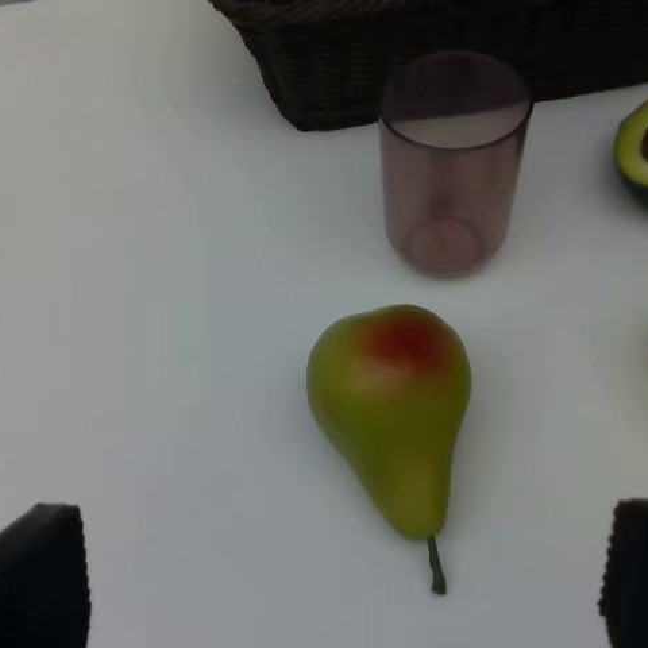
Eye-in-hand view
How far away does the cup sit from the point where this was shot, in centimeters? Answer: 35.4
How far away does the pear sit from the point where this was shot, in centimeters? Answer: 33.3
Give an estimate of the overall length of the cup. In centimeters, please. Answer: 11.1
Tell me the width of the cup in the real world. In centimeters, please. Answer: 6.6
